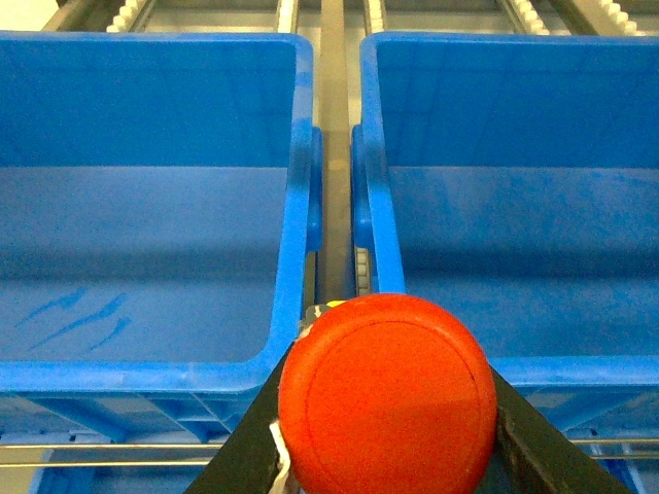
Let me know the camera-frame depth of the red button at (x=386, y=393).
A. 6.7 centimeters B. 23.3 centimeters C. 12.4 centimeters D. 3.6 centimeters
A.

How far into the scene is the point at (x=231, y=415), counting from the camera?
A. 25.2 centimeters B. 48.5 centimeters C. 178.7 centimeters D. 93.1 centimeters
A.

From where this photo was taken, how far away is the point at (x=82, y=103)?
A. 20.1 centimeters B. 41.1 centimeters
B.

